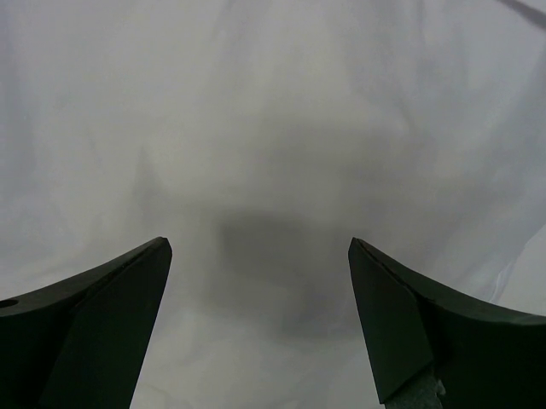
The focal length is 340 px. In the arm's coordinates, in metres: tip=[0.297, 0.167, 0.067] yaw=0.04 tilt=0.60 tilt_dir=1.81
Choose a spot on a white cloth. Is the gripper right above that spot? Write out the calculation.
White cloth: at (257, 132)
Going straight down, the gripper lands at: (275, 209)
Offset right in the image ≈ -0.010 m
Offset up in the image ≈ 0.045 m
Image right, in the arm's axes = (cos(yaw), sin(yaw)) = (cos(0.04), sin(0.04)) = (0.999, 0.040)
Image up, in the arm's axes = (-sin(yaw), cos(yaw)) = (-0.040, 0.999)
Move = offset right × image right + offset up × image up = -0.010 × (0.999, 0.040) + 0.045 × (-0.040, 0.999) = (-0.012, 0.045) m
Target = tip + move = (0.297, 0.167) + (-0.012, 0.045) = (0.285, 0.212) m
Distance to move = √((-0.012)² + 0.045²) = 0.047 m
Lined up (within 0.02 m)? 0.047 ≥ 0.02, so no
